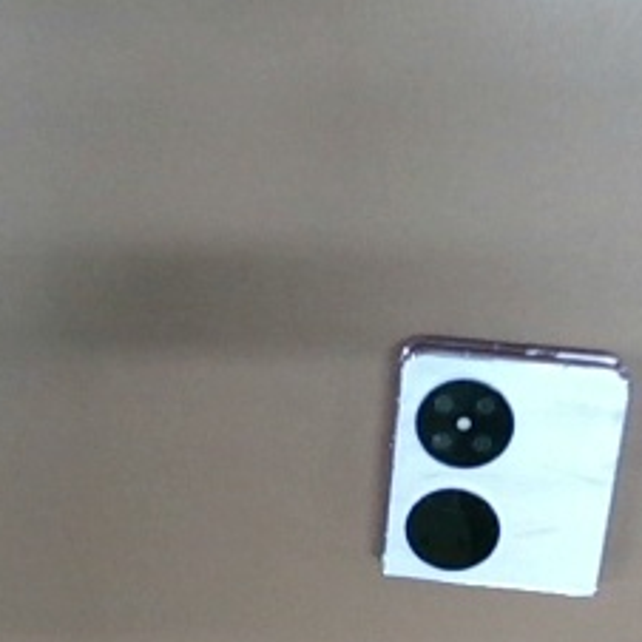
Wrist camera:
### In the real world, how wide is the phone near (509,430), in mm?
74 mm

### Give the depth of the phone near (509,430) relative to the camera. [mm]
368 mm

